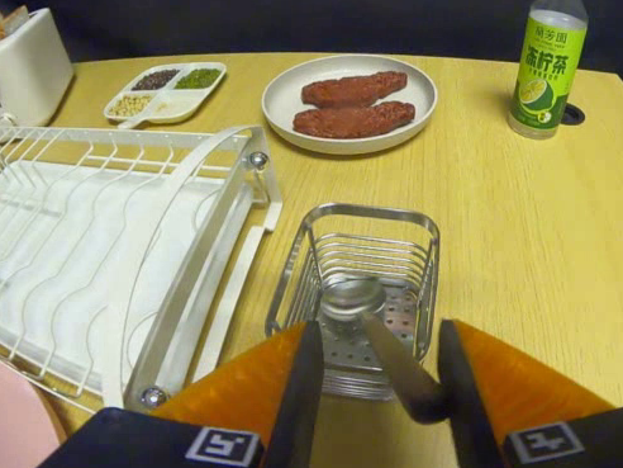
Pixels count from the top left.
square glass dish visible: False
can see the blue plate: False
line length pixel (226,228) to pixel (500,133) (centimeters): 30.1
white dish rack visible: True
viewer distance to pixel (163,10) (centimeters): 60.5
